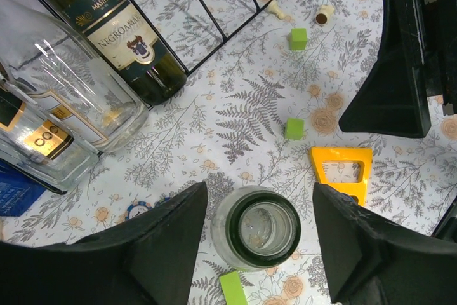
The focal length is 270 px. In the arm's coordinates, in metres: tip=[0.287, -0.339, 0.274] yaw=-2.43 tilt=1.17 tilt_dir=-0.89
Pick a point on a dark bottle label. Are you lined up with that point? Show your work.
Dark bottle label: pixel (109, 20)
Spot straight below the gripper: (247, 220)
Gap right in the picture: about -0.169 m
Gap up in the picture: about 0.216 m
Picture right, in the arm's axes = (cos(yaw), sin(yaw)) = (cos(-2.43), sin(-2.43)) = (-0.757, -0.653)
Picture up, in the arm's axes = (-sin(yaw), cos(yaw)) = (0.653, -0.757)
Move = gap right * picture right + gap up * picture up = -0.169 * (-0.757, -0.653) + 0.216 * (0.653, -0.757) = (0.269, -0.053) m
Target = tip + move = (0.287, -0.339) + (0.269, -0.053) = (0.556, -0.392) m
Distance to move = sqrt(0.269^2 + (-0.053)^2) = 0.274 m
Lined up (within 0.02 m)? 0.274 >= 0.02, so no
